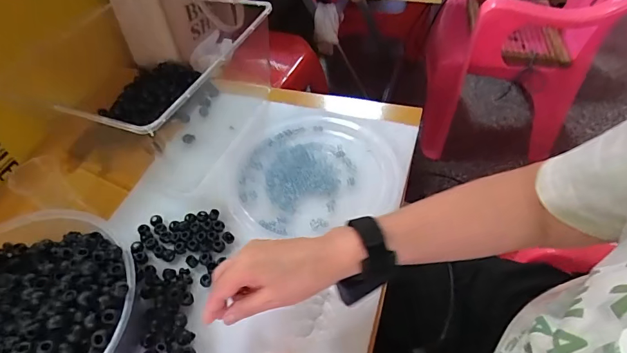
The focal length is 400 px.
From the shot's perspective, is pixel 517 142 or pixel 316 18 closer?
pixel 316 18

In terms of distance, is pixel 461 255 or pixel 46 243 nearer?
pixel 461 255

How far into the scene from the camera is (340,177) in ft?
1.969

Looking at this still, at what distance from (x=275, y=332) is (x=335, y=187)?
0.217 metres

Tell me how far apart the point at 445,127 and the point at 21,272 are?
41.73 inches

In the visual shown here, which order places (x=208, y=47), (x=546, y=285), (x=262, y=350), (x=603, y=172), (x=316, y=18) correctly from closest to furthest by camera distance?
1. (x=603, y=172)
2. (x=262, y=350)
3. (x=546, y=285)
4. (x=208, y=47)
5. (x=316, y=18)

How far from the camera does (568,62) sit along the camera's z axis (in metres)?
1.033

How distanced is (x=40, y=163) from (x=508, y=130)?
4.309 ft

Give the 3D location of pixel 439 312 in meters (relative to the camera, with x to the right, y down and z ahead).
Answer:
(0.206, 0.221, 0.652)

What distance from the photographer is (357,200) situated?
1.877 feet

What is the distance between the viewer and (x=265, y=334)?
18.27 inches

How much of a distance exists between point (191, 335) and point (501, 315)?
14.50 inches

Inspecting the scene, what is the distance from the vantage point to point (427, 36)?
1.366 metres

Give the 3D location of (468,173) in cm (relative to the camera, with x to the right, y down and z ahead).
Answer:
(53.4, -1.0, 137.4)

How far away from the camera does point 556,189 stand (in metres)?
0.360

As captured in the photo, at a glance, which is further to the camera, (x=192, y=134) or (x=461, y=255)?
(x=192, y=134)

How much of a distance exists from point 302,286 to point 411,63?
4.289 feet

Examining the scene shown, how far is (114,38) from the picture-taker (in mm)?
814

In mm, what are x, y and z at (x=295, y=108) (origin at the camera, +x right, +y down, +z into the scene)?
(-32, -120, 705)

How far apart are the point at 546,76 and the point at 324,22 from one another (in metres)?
0.617

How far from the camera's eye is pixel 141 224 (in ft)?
1.861

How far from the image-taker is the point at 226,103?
2.406 feet

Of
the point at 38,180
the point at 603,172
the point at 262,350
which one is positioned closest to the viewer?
the point at 603,172
